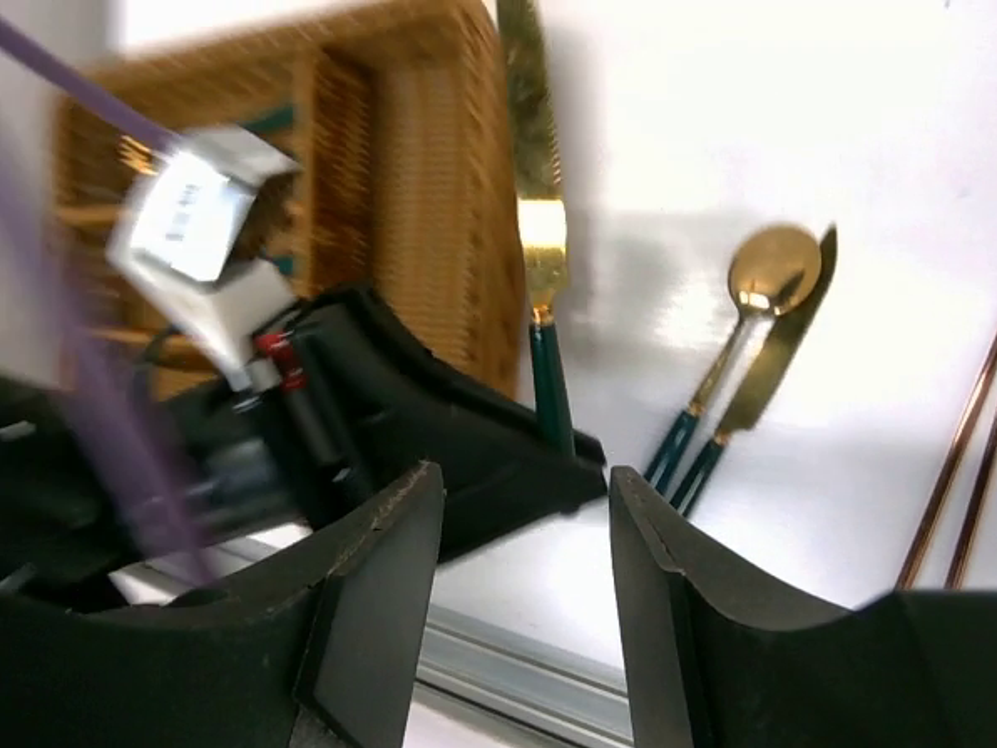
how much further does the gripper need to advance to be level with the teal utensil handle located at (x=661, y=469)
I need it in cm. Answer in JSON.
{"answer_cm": 11}
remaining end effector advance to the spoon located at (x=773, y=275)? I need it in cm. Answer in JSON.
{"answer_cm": 17}
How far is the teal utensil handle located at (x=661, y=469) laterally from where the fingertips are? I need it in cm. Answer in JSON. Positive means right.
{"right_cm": 6}
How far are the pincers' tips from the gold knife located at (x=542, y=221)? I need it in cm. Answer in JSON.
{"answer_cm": 10}
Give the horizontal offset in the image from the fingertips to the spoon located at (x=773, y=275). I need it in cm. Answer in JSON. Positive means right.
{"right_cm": 11}
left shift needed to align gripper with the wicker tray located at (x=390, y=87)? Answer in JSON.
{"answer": true}
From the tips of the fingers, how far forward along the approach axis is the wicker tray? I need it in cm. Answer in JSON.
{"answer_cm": 32}
